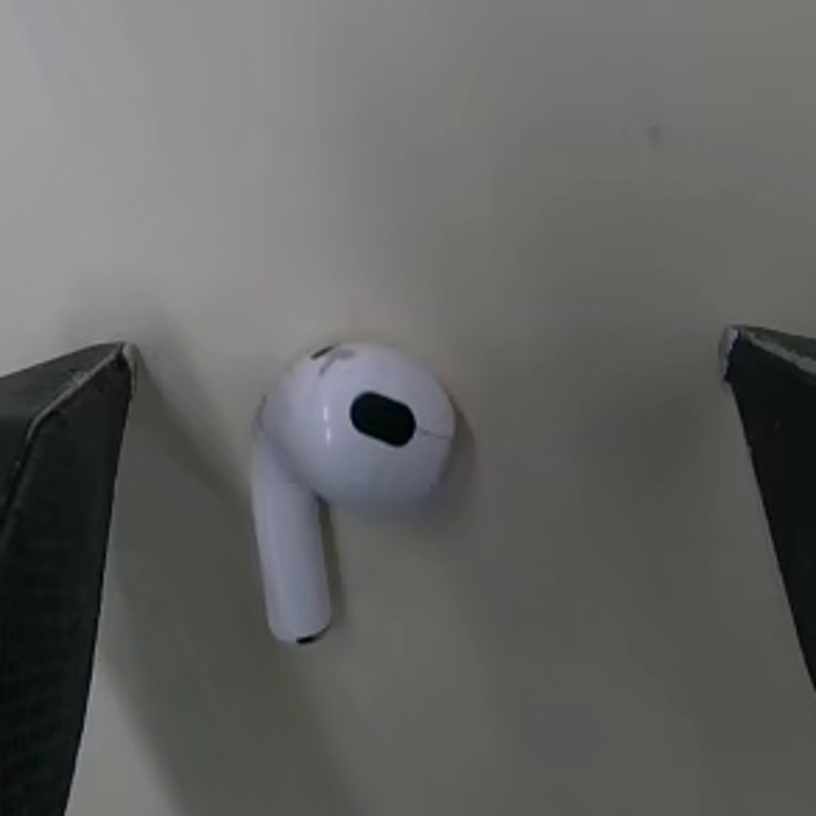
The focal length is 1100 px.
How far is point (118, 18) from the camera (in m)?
0.094
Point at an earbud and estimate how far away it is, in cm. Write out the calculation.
Position in the image: (356, 420)
Edge pixels: (260, 555), (414, 364)
Size in pixels = √((414 − 260)² + (555 − 364)²) = 245 px
Real size ≈ 2.3 cm
Depth = focal length × real size ÷ size in pixels = 1100 × 2.3 ÷ 245 = 10.3 cm
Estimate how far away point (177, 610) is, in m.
0.105
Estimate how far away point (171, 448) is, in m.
0.102
